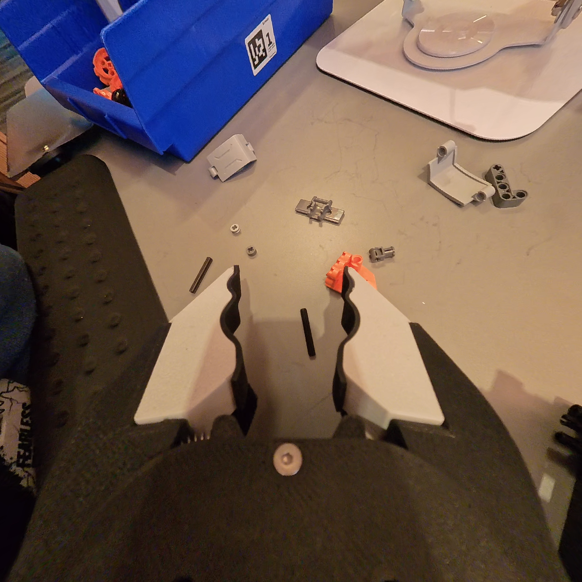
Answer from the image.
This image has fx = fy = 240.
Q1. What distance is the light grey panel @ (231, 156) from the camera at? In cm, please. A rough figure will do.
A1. 22 centimetres

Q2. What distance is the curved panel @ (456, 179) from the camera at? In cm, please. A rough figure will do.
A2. 18 centimetres

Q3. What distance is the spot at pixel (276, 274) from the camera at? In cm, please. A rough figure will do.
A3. 18 centimetres

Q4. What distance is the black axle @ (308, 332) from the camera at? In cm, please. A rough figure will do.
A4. 16 centimetres

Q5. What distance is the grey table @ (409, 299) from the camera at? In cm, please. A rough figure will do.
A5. 16 centimetres

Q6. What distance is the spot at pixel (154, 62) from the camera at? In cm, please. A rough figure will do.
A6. 18 centimetres

